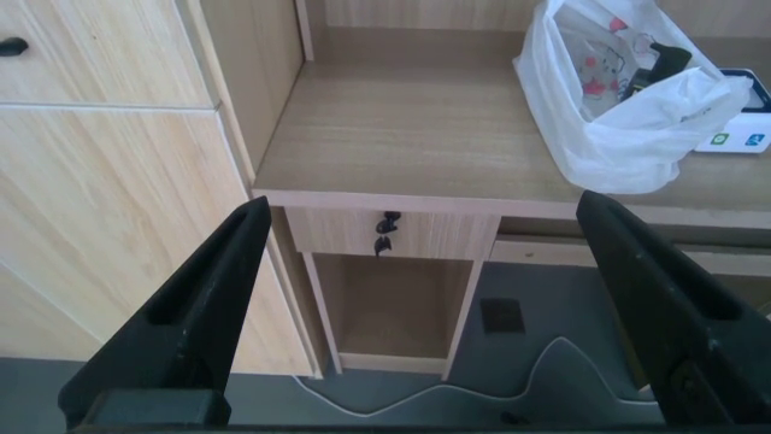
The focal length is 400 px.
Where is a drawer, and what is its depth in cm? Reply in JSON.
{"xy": [431, 235], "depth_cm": 50.9}
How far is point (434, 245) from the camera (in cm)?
52.4
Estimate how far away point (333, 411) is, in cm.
86.4
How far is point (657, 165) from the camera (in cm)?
42.7
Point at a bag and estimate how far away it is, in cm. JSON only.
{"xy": [619, 144], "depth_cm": 40.4}
